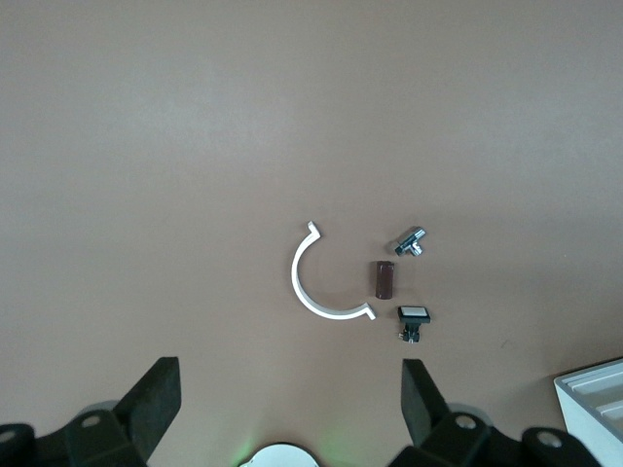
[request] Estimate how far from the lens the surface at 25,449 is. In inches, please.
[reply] The depth is 3.8 inches.
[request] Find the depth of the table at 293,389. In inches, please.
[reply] The depth is 28.0 inches.
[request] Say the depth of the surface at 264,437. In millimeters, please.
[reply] Maybe 735 millimeters.
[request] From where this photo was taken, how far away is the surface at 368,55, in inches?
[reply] Depth: 23.2 inches.
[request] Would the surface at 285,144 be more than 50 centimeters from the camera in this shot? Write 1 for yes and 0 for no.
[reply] 1
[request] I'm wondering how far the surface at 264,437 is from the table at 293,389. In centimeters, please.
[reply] Roughly 12.2 centimeters in a straight line.
